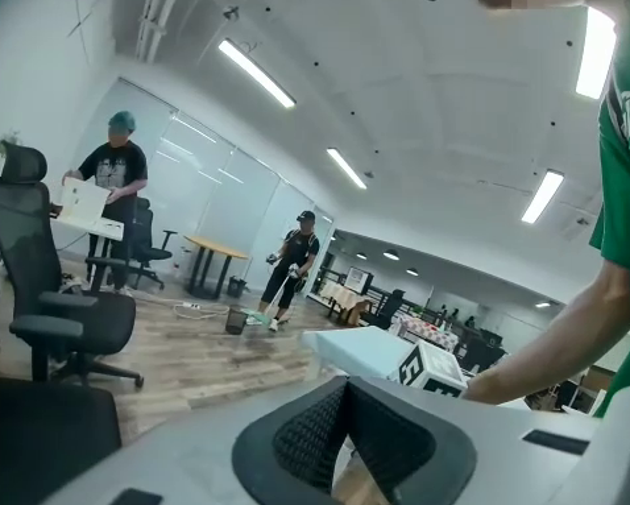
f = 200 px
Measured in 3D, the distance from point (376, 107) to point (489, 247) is 3.27 meters.
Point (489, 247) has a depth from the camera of 3.03 meters.
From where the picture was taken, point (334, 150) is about 3.15 meters away.
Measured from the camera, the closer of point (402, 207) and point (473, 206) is point (473, 206).
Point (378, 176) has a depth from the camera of 4.78 meters.
